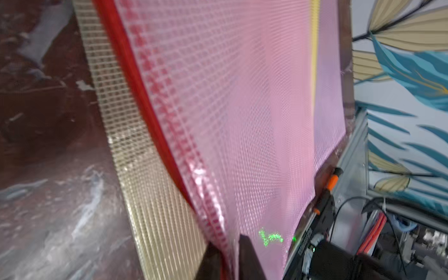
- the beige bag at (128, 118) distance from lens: 4.9 in
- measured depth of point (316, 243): 14.1 in
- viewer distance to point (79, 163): 4.5 in
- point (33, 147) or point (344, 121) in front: point (33, 147)
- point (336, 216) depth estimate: 17.3 in
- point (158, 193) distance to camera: 5.9 in
